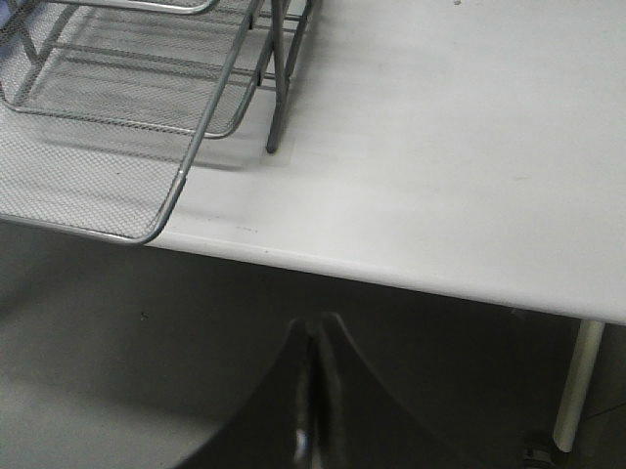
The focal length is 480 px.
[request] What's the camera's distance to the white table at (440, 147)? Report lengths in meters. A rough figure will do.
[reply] It's about 0.49 meters away.
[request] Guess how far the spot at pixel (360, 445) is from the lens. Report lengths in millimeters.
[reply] Roughly 64 millimeters from the viewpoint.
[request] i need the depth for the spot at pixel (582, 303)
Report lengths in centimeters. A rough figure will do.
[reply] Somewhere near 40 centimeters.
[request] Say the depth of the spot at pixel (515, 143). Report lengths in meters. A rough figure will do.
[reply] 0.49 meters.
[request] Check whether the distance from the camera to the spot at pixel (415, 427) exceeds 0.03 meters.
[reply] yes
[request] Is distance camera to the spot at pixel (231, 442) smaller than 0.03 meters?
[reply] no
